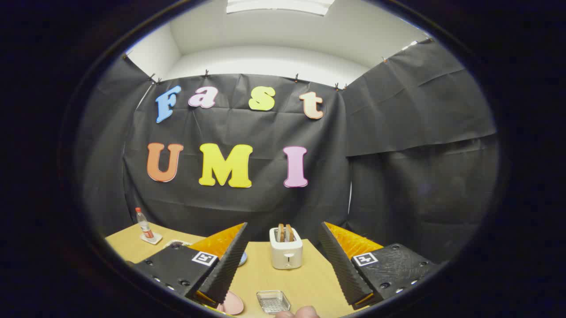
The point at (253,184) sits 85.9 cm from the camera.
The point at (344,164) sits 93.8 cm from the camera.
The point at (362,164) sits 83.1 cm from the camera.
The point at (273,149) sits 93.5 cm from the camera.
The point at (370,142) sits 73.8 cm from the camera.
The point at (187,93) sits 83.3 cm from the camera.
